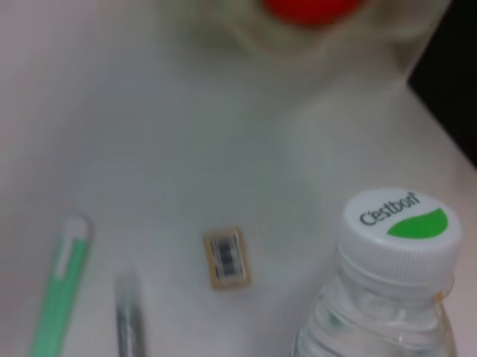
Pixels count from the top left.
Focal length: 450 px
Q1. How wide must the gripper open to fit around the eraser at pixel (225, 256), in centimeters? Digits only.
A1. 2

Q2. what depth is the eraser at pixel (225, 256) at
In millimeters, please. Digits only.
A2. 270

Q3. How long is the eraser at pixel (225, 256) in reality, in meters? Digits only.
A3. 0.03

